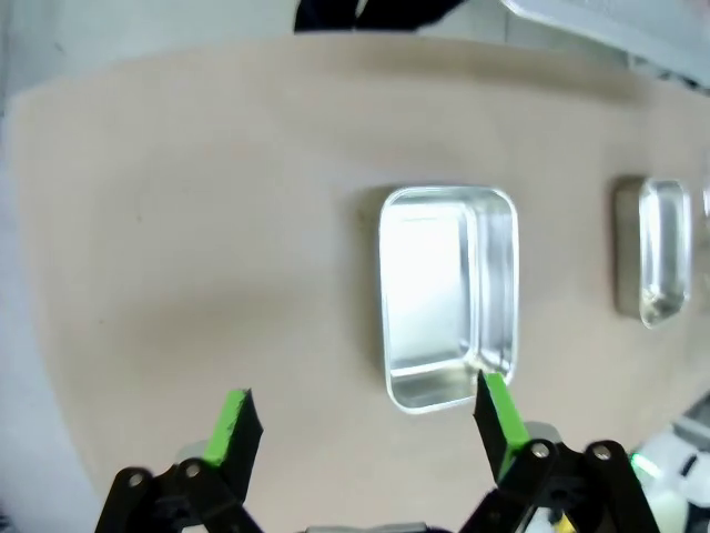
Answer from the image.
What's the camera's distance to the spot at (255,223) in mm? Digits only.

328

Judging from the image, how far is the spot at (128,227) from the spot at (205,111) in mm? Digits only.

117

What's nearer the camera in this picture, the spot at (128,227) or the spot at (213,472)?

spot at (213,472)

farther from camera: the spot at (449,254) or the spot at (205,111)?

spot at (449,254)

